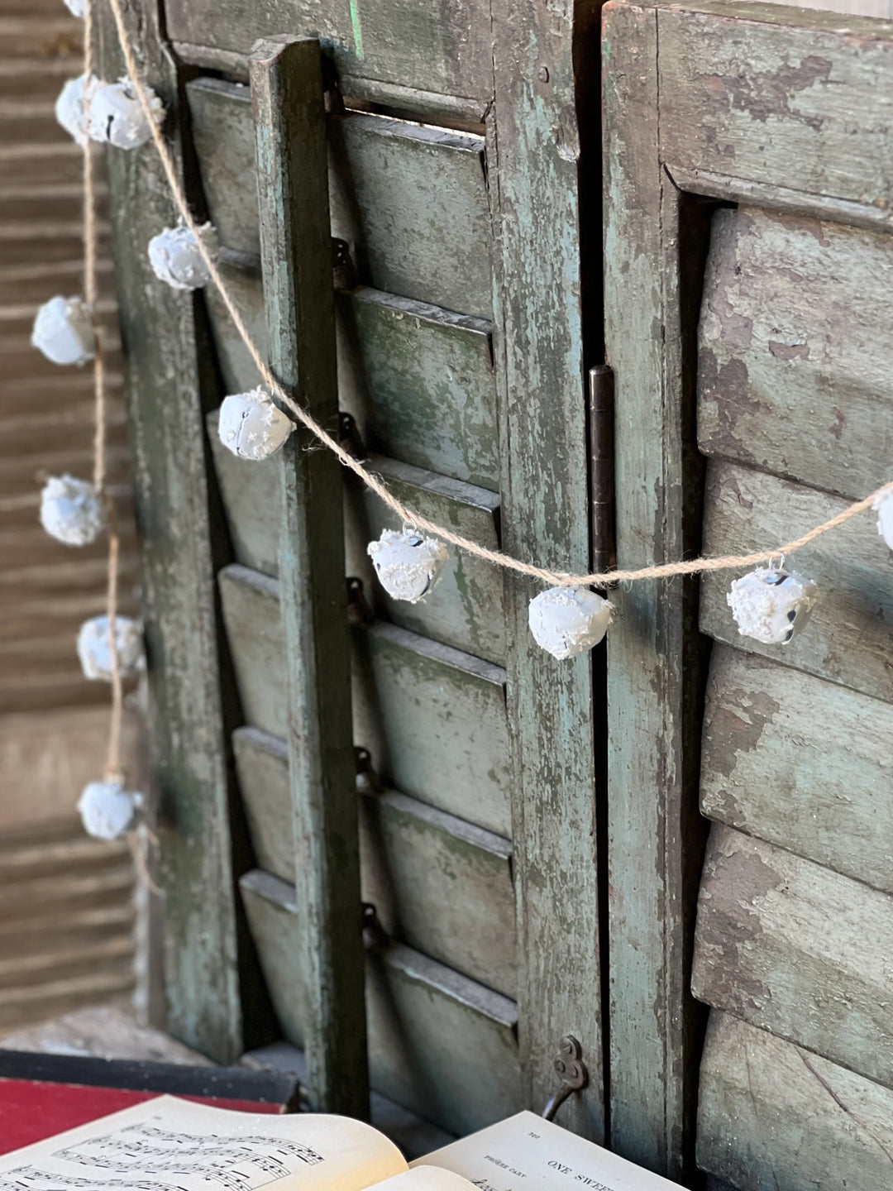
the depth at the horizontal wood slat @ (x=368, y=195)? The estimated depth of the horizontal wood slat @ (x=368, y=195) from the camera is 1.005 m.
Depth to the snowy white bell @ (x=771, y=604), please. The depth of the snowy white bell @ (x=771, y=604) is 0.857 m.
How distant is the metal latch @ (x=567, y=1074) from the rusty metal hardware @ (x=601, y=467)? The Euclidean distance from the rusty metal hardware @ (x=601, y=467) to the metal latch @ (x=567, y=1074) measures 0.250 m.
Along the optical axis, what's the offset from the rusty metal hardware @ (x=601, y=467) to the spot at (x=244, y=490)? The distance from the camera to the spot at (x=244, y=490) minus the distance to the rusty metal hardware @ (x=601, y=467) comes out to 0.195 m.
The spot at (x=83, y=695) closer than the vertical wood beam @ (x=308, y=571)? Nope.
